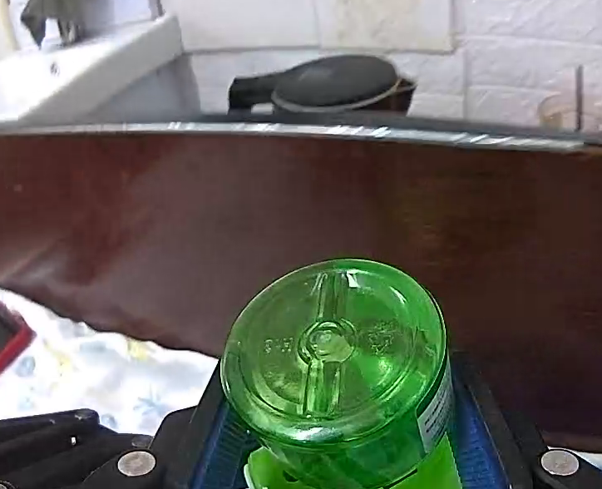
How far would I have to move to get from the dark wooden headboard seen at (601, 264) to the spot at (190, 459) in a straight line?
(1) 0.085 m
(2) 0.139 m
2
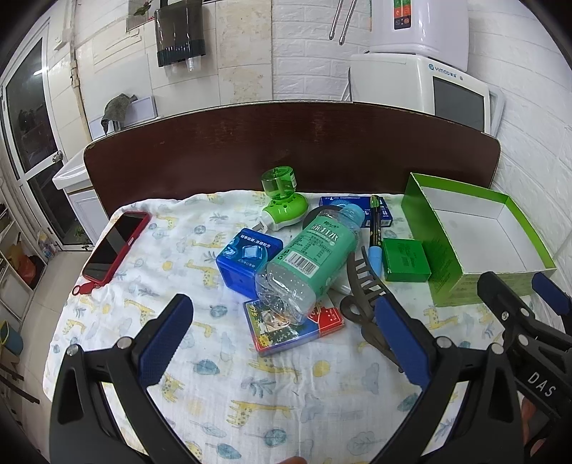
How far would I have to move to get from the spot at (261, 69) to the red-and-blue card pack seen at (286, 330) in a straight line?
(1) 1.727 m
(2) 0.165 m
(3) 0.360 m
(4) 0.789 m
4
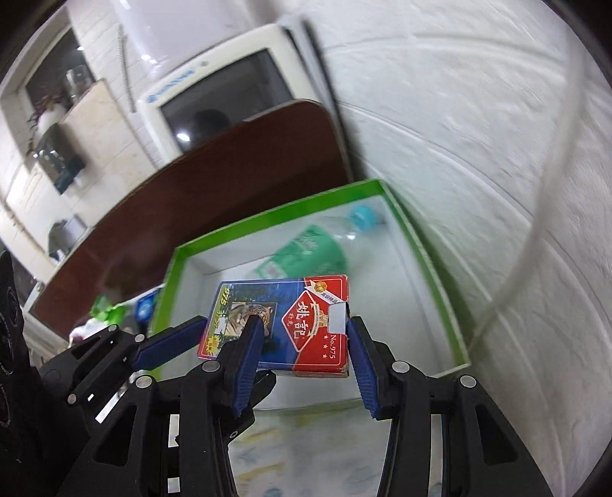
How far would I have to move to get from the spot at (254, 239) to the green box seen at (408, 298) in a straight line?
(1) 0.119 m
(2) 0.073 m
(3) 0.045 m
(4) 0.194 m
4
